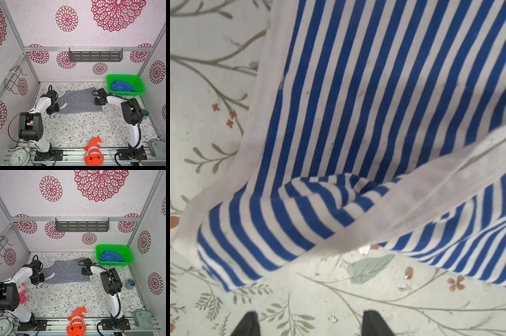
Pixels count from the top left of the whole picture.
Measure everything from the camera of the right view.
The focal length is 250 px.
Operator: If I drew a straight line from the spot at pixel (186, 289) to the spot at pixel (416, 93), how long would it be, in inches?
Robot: About 7 in.
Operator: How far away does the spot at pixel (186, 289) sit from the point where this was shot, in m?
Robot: Its depth is about 0.16 m.
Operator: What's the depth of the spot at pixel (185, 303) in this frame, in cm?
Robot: 16 cm.
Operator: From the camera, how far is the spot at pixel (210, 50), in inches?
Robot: The camera is 5 in from the spot at pixel (210, 50).
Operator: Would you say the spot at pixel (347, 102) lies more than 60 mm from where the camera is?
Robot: yes
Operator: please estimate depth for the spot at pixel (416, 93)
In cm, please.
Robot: Maybe 14 cm.
